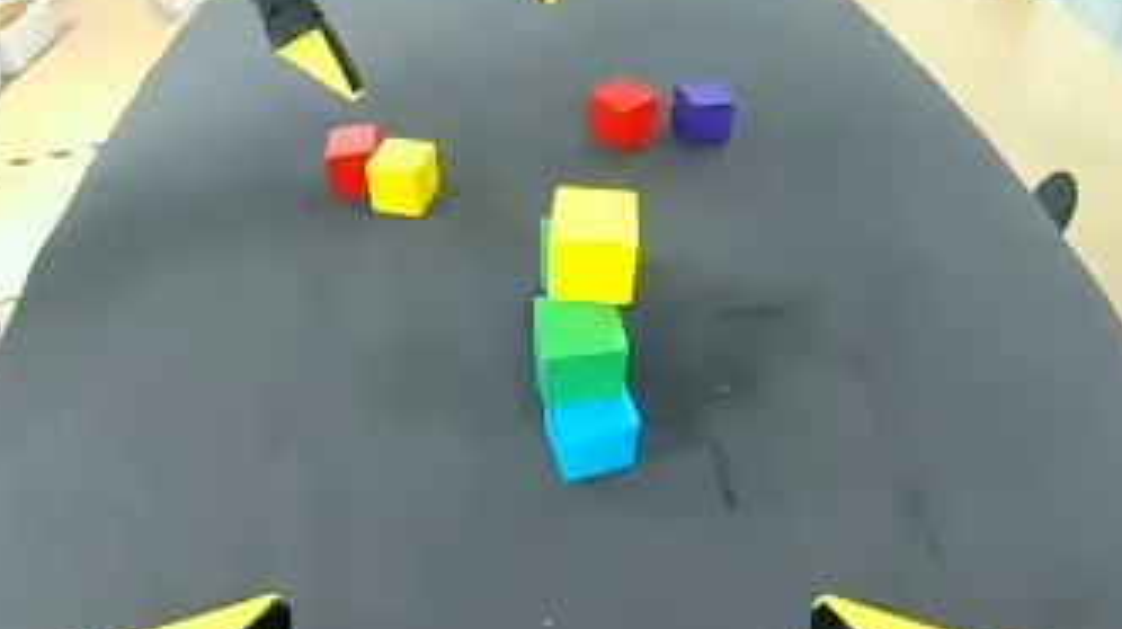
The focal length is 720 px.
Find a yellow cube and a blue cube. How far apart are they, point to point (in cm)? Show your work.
Yellow cube: at (596, 221), depth ≈ 24.8 cm
Blue cube: at (596, 434), depth ≈ 26.4 cm
Gap in the image plane ≈ 7.6 cm
Depth gap = 26.4 - 24.8 = 1.6 cm
Distance = √(gap in the image plane² + depth gap²) = √(7.6² + 1.6²) = 7.8 cm
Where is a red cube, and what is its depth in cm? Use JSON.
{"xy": [626, 109], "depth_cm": 41.2}
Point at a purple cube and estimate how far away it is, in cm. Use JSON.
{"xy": [701, 103], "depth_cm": 42.1}
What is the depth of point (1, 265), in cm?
145.3
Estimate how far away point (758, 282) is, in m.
0.361
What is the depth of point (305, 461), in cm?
28.2
